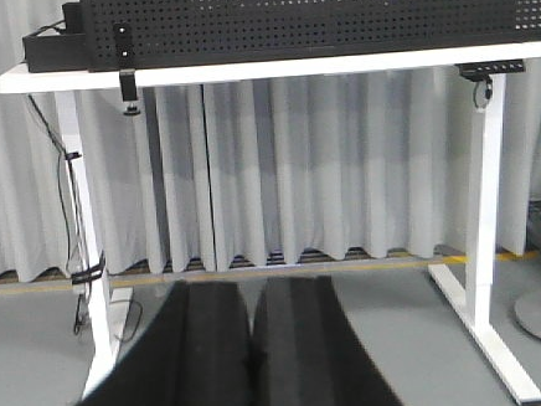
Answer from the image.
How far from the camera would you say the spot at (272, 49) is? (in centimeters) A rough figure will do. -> 120 centimeters.
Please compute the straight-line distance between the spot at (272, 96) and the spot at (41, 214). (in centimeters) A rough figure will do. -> 88 centimeters.
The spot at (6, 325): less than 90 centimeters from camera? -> Nope.
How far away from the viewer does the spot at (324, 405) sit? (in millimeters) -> 82 millimeters.
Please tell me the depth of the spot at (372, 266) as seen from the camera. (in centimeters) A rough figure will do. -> 212 centimeters.
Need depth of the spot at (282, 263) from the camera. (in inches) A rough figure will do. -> 84 inches.
